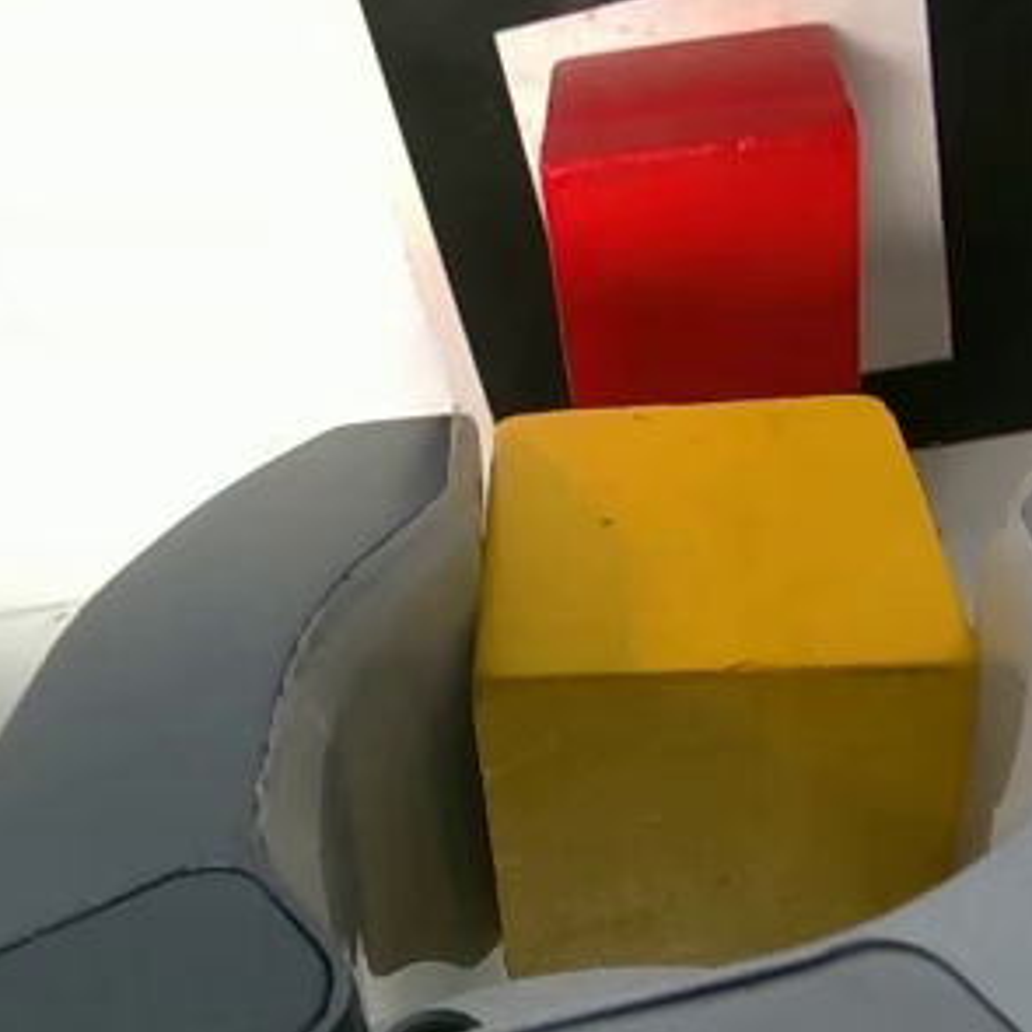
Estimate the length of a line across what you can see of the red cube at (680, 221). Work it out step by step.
True size ~ 4.0 cm
Edges: (548, 233), (862, 205)
Apparent size = sqrt((862 - 548)**2 + (233 - 205)**2) = 315 px
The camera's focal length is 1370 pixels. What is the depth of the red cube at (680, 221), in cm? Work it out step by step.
Depth = focal length * true size / apparent size = 1370 * 4.0 / 315 = 17.4 cm
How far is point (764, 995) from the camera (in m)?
0.061
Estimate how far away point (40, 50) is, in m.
0.209
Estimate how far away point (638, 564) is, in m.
0.115
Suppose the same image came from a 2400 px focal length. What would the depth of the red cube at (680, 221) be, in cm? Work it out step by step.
Depth = focal length * true size / apparent size = 2400 * 4.0 / 315 = 30.5 cm
